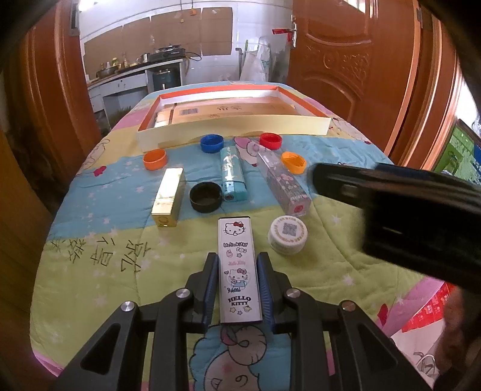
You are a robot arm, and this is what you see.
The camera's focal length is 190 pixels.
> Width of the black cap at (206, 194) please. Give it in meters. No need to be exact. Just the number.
0.03
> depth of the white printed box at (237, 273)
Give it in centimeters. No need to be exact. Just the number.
11
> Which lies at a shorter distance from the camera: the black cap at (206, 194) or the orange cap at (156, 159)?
black cap
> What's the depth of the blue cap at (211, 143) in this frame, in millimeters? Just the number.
232
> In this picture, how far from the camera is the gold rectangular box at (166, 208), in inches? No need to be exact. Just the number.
6
